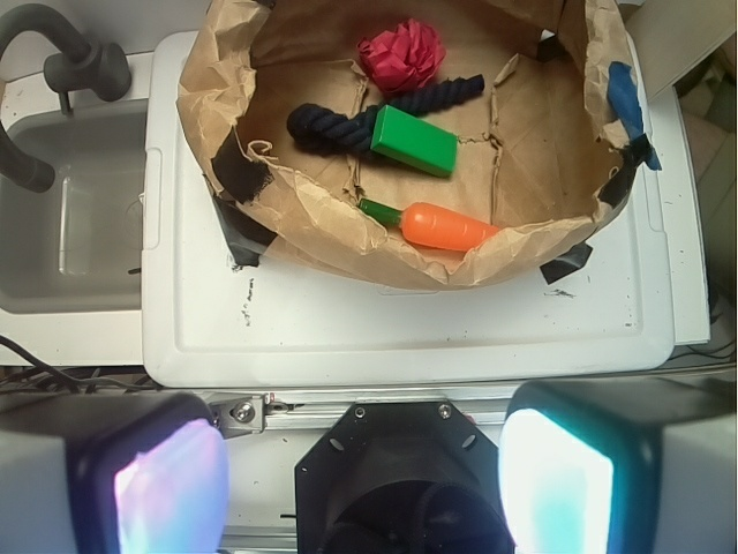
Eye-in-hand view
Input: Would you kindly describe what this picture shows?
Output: A robot gripper faces an open brown paper bag on a white plastic lid beside a grey sink, with a toy carrot, a green block, a dark blue rope and a crumpled red ball inside the bag.
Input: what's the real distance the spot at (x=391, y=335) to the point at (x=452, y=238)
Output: ~0.081 m
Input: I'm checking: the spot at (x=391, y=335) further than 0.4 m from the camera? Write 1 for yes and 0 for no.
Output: 0
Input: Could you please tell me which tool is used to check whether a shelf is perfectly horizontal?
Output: A spirit level
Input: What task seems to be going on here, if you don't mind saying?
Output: Picking objects from a paper bag
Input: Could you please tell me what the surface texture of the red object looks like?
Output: Crumpled and creased
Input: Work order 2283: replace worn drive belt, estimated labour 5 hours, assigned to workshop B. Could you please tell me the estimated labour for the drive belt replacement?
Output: 5 hours
